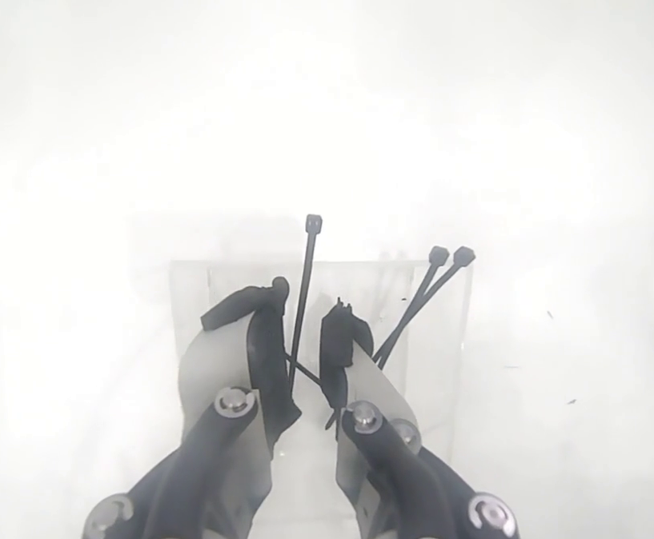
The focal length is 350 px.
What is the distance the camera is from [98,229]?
142mm

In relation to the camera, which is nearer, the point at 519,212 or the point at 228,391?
the point at 228,391

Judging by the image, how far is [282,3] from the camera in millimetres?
148

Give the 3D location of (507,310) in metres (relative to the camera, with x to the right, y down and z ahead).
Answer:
(0.081, 0.021, 0.165)

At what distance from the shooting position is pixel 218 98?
0.146m

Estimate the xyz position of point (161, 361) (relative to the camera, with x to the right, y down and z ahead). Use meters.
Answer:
(-0.072, 0.041, 0.146)

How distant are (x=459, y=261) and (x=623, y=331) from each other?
0.293 feet

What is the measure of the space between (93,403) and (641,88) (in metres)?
0.264

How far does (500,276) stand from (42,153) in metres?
0.192

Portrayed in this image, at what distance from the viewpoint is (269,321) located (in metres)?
0.114

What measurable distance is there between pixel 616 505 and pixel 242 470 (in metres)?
0.217

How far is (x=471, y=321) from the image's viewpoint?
0.163 metres

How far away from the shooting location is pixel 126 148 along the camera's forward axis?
14.3cm

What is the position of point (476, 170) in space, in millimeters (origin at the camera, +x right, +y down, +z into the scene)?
(61, -38, 160)

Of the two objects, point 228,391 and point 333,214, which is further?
point 333,214

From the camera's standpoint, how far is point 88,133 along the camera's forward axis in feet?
0.462

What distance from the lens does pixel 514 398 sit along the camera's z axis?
0.168 m

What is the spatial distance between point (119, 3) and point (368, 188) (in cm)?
11.1

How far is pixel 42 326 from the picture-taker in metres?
0.139

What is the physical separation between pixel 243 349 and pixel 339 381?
3.2 centimetres

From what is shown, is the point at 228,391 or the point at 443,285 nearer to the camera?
the point at 228,391
